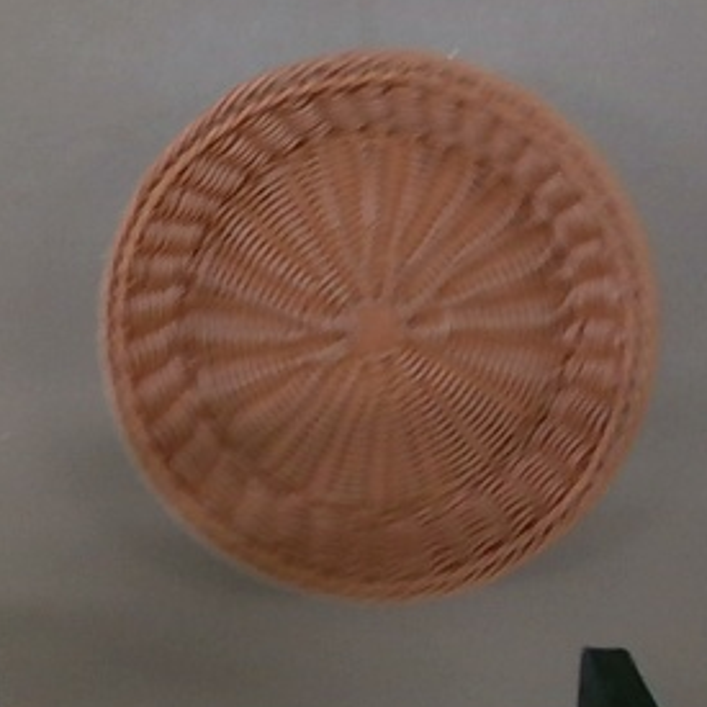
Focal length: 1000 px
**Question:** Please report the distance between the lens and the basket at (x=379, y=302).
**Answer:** 56.3 centimetres.

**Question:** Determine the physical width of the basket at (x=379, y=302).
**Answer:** 28.9 centimetres.

